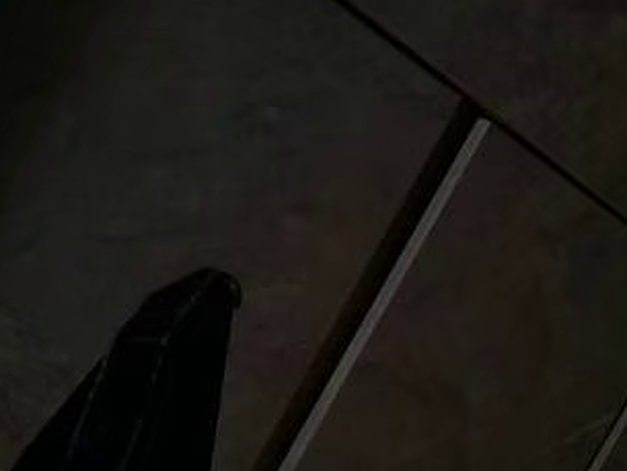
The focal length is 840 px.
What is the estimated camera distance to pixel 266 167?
0.30m

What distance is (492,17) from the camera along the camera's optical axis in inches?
12.19

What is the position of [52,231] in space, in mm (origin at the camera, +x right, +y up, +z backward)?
(-81, 2, -272)

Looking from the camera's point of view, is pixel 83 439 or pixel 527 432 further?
pixel 527 432

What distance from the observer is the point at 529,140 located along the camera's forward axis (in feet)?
1.13

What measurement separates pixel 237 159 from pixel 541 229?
154mm

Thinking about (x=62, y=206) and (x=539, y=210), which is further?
(x=539, y=210)

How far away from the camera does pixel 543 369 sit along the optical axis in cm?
41.9

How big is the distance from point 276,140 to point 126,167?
0.05 m

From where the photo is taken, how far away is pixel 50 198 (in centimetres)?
26.7

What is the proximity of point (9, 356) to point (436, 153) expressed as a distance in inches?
6.63

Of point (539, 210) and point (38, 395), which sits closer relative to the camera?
point (38, 395)

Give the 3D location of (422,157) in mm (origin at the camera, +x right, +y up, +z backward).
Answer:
(42, 31, -326)

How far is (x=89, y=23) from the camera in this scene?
0.25 meters

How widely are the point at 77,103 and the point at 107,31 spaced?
24 millimetres

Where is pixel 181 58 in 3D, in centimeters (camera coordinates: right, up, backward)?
(-4.1, 5.6, -26.7)

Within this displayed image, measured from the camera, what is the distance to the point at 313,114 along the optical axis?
0.976 feet

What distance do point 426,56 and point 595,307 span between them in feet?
0.60

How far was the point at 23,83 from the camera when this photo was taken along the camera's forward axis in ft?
0.81

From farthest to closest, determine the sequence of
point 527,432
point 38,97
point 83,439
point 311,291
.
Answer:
point 527,432 > point 311,291 > point 38,97 > point 83,439

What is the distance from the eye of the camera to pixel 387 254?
338mm

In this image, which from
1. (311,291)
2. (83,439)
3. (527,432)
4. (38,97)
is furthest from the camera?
(527,432)

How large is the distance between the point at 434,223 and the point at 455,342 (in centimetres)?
6.5
